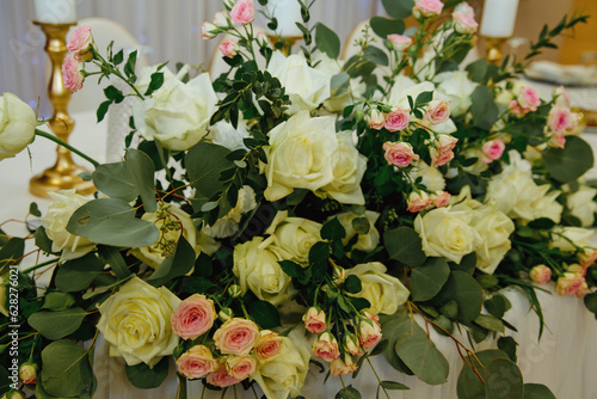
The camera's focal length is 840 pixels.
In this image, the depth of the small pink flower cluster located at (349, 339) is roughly 0.726 m.
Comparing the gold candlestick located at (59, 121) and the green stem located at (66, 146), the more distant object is the gold candlestick.
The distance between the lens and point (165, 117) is 0.800 m.
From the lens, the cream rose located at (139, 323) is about 0.729 m away.
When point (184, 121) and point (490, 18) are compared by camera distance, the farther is point (490, 18).
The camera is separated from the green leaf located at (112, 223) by 0.710 m.
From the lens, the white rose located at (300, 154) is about 0.758 m away.
